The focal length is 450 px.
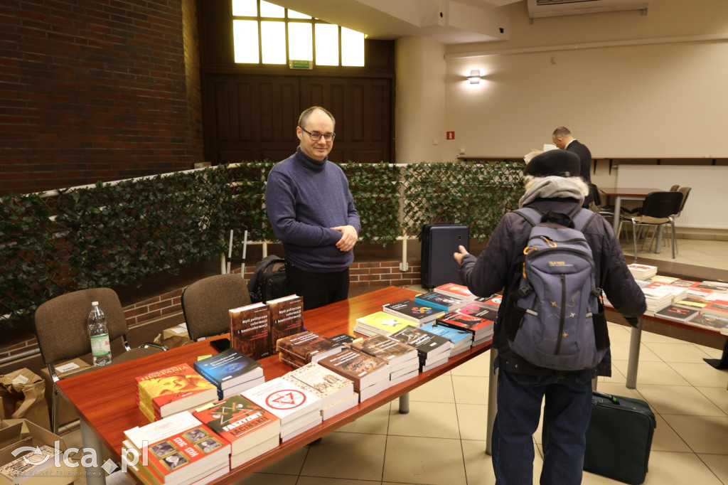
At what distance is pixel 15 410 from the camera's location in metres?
2.41

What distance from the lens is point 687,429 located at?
2.56 m

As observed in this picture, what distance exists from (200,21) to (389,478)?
7.67 m

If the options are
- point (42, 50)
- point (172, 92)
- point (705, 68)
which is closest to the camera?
point (42, 50)

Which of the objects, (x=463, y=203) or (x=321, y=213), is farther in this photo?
(x=463, y=203)

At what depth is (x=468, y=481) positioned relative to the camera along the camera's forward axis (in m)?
2.15

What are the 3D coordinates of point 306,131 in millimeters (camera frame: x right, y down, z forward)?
(-294, -571, 2289)

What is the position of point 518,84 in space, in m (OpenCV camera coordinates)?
(2.99, -3.04, 8.62)

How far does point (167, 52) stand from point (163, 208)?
2.87 m

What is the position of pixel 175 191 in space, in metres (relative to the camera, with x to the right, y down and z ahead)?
(-1.85, -0.50, 4.39)

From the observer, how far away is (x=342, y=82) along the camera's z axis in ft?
26.6

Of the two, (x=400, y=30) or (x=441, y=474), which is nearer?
(x=441, y=474)

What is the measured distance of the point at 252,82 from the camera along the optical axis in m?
7.79

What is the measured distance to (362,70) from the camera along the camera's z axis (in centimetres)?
816

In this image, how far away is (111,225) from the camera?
3.79 meters

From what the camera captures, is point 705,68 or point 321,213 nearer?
point 321,213

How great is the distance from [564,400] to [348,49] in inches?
308

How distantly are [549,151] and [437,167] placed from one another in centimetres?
398

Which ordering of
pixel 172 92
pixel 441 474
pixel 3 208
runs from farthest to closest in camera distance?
pixel 172 92, pixel 3 208, pixel 441 474

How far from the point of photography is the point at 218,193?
4.89 m

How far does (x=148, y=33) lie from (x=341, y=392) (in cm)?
602

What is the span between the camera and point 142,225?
409cm

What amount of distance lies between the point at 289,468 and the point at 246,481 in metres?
0.21
